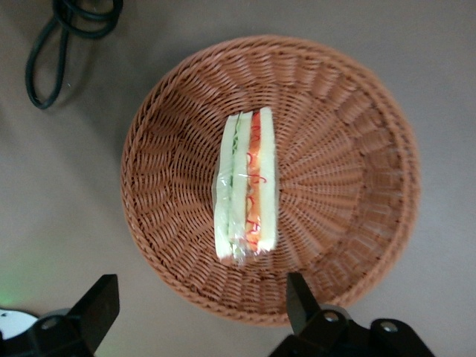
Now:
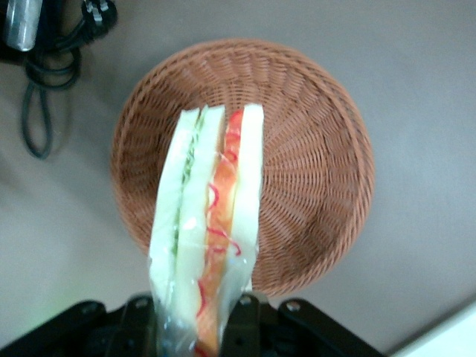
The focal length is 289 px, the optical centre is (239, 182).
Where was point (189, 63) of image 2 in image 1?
[251, 53]
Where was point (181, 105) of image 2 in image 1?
[223, 96]
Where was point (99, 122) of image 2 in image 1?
[121, 86]
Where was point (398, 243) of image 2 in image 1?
[403, 295]
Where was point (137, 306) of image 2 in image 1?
on the gripper
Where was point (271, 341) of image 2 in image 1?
on the gripper
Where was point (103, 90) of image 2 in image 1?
[136, 52]
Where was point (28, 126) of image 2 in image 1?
[35, 68]
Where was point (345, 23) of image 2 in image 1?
[420, 59]
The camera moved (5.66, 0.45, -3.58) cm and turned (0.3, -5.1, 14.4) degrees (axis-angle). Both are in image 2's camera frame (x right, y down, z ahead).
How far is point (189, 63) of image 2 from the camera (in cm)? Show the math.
In image 1: (251, 53)
Lens distortion: small
Without the rotation = (251, 53) rotated by (-0.3, 5.1, -14.4) degrees = (244, 52)
Disparity in x = 244 - 189 = 55 px
Pixels from centre = 244 - 239 = 5 px
Depth = (focal length * move right - pixels from centre * move ahead) / disparity = (289 * 5.66 - 5 * (-3.58)) / 55 = (1635.74 - (-17.9)) / 55 = 1653.64 / 55 = 30.1 cm
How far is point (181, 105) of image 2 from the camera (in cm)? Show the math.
In image 1: (223, 96)
Lens distortion: small
Without the rotation = (223, 96) rotated by (-0.3, 5.1, -14.4) degrees = (228, 101)
Disparity in x = 228 - 181 = 47 px
Pixels from centre = 228 - 239 = -11 px
Depth = (focal length * move right - pixels from centre * move ahead) / disparity = (289 * 5.66 - (-11) * (-3.58)) / 47 = (1635.74 - 39.38) / 47 = 1596.36 / 47 = 34.0 cm
